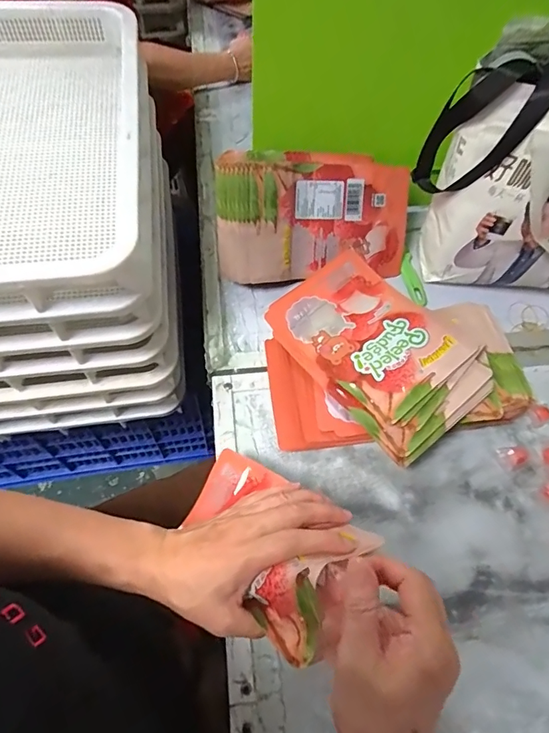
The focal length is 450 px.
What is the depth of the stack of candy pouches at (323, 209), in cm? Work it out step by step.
Opposite edges: (216, 217), (406, 217)
Physical size ~ 27.4 cm
Size in the image = 406 - 216 = 190 px
Depth = focal length * physical size / size in the image = 450 * 27.4 / 190 = 64.9 cm
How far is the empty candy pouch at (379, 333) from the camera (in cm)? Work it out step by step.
Opposite edges: (292, 289), (467, 414)
Physical size ~ 27.7 cm
Size in the image = sqrt((467 - 292)**2 + (414 - 289)**2) = 215 px
Depth = focal length * physical size / size in the image = 450 * 27.7 / 215 = 58.0 cm
